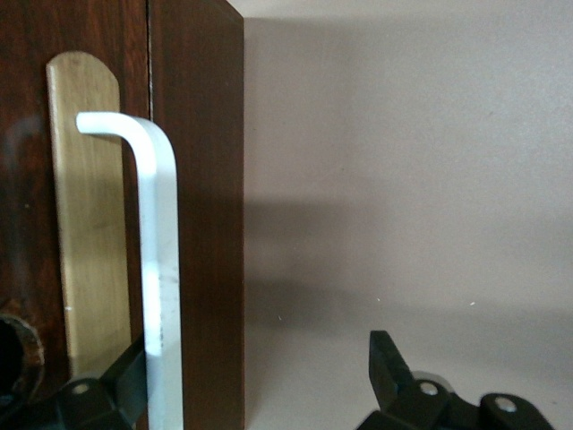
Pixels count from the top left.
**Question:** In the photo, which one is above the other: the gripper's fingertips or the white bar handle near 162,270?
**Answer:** The white bar handle near 162,270

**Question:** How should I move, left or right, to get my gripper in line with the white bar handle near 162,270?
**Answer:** Left

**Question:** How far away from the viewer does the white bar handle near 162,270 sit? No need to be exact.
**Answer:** 0.12 metres

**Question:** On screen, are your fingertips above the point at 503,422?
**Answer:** Yes

